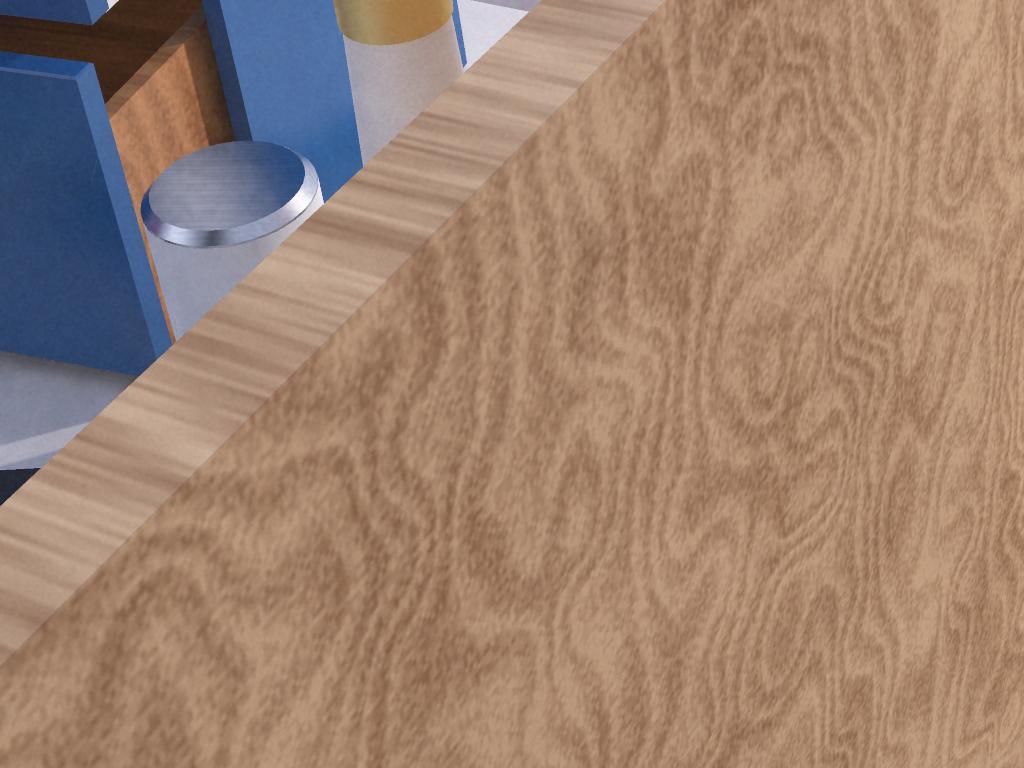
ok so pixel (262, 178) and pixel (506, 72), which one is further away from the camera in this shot pixel (262, 178)
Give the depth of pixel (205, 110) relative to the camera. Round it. around 93 centimeters
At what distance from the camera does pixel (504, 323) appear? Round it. around 36 centimeters
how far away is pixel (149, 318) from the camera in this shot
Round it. around 91 centimeters
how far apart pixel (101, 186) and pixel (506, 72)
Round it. around 53 centimeters
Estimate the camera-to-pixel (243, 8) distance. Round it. around 92 centimeters
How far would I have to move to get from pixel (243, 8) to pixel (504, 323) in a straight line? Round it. around 59 centimeters
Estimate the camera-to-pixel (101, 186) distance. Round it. around 87 centimeters
